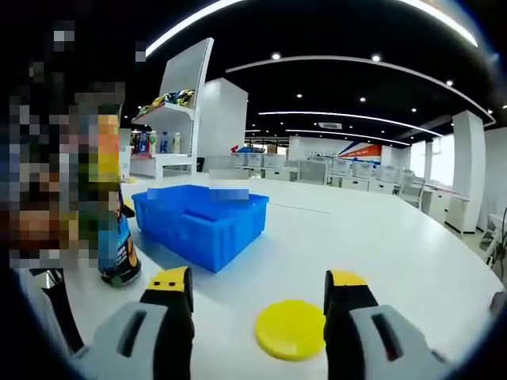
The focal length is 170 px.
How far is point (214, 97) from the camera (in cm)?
263.6
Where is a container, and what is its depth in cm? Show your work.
Location: (275, 161)
Opposite edges: (264, 161), (284, 161)
Size in the image = 284 − 264 = 20 px
True size ≈ 33.6 cm
Depth = focal length × true size / size in the image = 170 × 33.6 / 20 = 285.6 cm
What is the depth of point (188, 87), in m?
1.138
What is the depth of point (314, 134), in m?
5.190
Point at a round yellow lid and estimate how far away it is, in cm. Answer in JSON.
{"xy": [289, 326], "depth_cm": 11.2}
